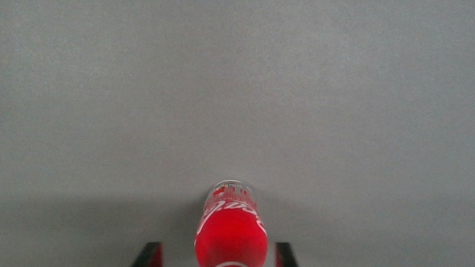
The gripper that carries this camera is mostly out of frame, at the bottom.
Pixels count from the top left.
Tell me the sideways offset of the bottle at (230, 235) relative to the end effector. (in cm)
0.7 to the right

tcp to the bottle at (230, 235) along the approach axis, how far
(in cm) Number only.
3.4

